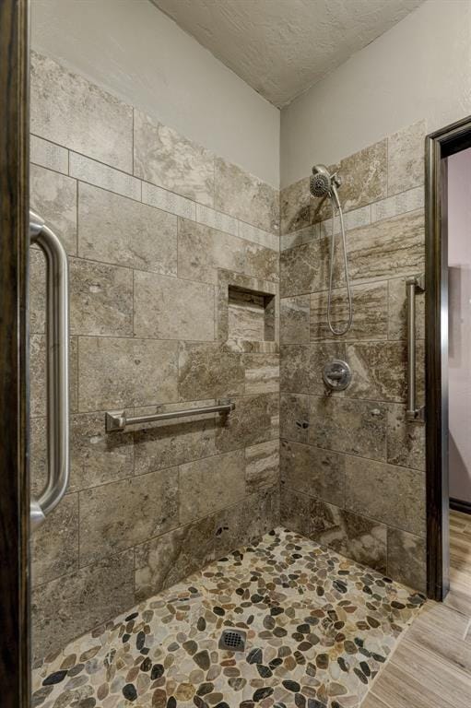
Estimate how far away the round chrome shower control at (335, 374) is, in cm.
173.1
